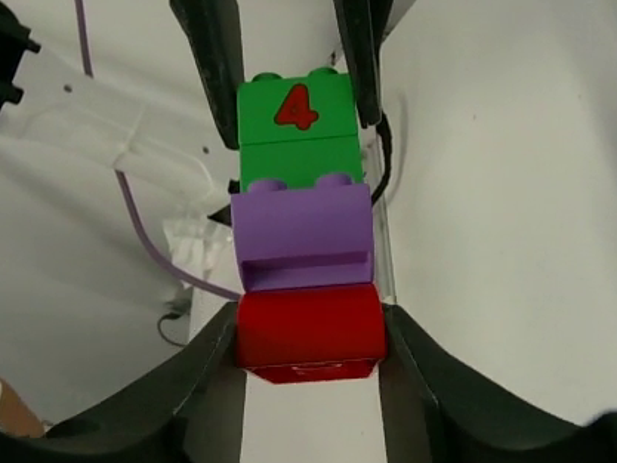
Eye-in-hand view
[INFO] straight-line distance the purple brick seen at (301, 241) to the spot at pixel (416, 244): 413 mm
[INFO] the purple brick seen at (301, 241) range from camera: 131 mm
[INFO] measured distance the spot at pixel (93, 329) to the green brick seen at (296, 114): 1510 mm
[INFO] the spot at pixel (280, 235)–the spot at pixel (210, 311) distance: 910 mm
